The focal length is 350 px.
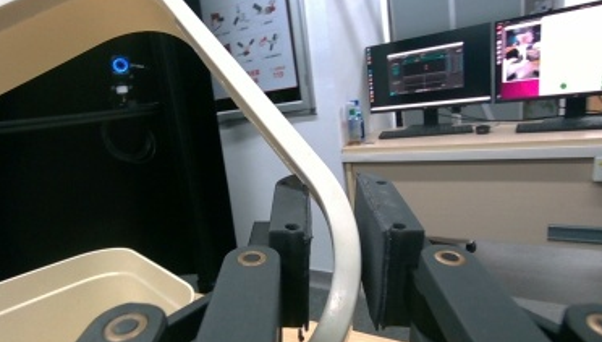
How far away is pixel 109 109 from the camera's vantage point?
152.4 cm

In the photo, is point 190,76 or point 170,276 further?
point 190,76

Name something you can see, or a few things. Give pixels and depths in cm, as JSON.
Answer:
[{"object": "bin", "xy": [63, 297], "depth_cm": 28.5}]

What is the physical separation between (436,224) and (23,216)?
1633 mm

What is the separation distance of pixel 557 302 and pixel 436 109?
3.370 feet

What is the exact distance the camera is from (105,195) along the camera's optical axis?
1547 millimetres

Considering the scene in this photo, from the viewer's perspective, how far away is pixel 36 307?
27.4 centimetres

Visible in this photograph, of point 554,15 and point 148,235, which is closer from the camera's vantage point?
point 554,15

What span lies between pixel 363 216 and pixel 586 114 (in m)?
1.88

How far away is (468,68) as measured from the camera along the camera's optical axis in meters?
1.64

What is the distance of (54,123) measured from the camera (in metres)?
1.30

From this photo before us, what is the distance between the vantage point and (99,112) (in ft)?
4.75

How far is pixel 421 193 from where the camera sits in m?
1.51

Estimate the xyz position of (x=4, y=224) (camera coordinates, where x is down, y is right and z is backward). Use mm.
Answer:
(191, -1058, -1237)

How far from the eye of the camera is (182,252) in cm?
188.4

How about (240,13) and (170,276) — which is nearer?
(170,276)

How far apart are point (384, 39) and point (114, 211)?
5.813 ft

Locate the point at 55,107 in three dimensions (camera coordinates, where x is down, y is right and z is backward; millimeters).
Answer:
(-244, -950, -1357)
